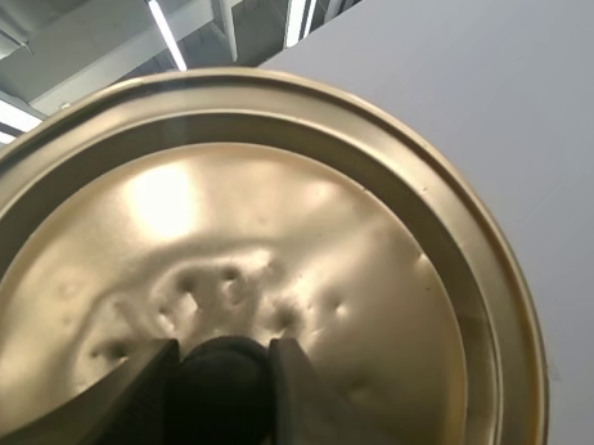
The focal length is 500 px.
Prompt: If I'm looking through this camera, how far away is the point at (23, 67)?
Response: 96.4 in.

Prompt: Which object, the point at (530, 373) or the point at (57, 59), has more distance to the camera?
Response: The point at (57, 59).

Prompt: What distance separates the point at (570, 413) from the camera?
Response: 14.5 in.

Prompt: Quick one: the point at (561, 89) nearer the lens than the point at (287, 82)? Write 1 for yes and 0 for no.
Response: 0

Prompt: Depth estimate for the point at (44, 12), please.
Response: 85.8 in.

